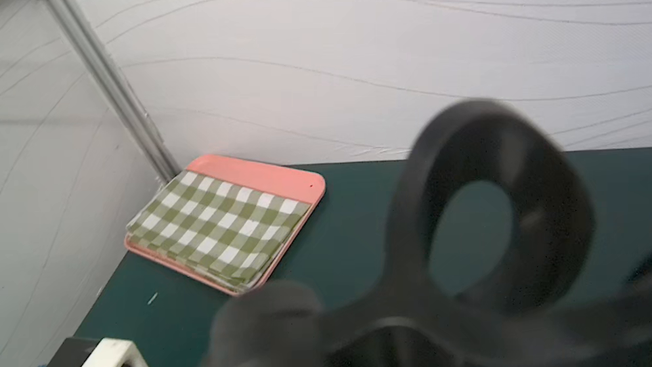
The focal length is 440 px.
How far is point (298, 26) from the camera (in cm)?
58.4
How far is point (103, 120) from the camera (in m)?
0.761
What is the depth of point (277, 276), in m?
0.590
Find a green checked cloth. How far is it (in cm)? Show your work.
Location: (220, 227)
Edge pixels: (192, 270), (233, 184)
Size in pixels = sqrt((233 - 192)^2 + (270 - 184)^2) = 95 px
Physical size ≈ 15.4 cm
Distance from the camera = focal length * physical size / size in pixels = 440 * 15.4 / 95 = 71.3 cm
